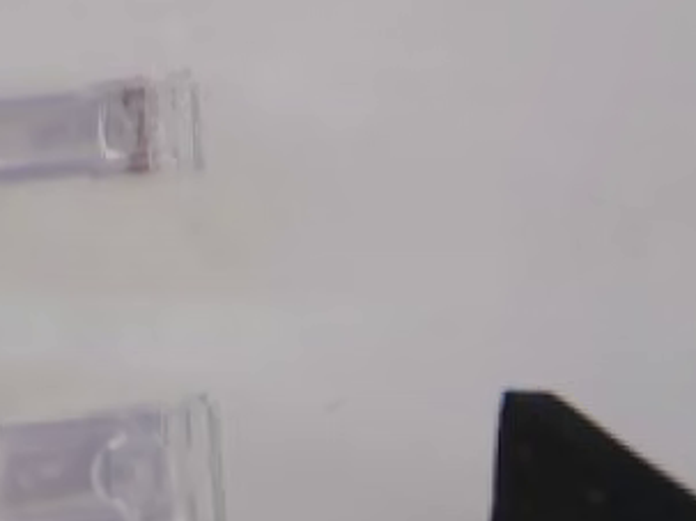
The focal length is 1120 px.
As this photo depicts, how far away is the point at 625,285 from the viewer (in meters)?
0.36

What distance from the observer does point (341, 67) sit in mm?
405

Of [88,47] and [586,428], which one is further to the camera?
[88,47]

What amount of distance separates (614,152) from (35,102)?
20.1 cm

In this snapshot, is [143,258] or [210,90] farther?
[210,90]

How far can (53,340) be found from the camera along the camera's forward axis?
0.35m

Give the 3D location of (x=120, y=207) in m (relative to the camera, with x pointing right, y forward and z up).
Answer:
(-0.076, 0.372, 0.018)

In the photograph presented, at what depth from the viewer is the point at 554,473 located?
105mm

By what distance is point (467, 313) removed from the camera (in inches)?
14.03

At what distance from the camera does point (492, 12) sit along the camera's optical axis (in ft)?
1.38

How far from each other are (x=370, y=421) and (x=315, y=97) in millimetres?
123

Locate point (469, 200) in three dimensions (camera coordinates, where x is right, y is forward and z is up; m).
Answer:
(0.040, 0.377, 0.020)

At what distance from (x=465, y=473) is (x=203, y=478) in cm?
7.5

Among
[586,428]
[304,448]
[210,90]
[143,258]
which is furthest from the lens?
[210,90]

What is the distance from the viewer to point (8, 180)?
376mm

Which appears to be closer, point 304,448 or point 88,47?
point 304,448

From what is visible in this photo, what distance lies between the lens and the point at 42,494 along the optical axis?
0.32 meters

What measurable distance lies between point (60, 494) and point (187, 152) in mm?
126

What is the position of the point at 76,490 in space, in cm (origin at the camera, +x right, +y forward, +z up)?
(-7.9, 32.3, -6.7)

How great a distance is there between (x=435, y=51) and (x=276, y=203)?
0.09 metres

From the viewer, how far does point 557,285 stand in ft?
1.19

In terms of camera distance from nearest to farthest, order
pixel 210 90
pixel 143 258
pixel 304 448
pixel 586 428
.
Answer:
1. pixel 586 428
2. pixel 304 448
3. pixel 143 258
4. pixel 210 90

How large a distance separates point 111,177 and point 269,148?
0.183 ft
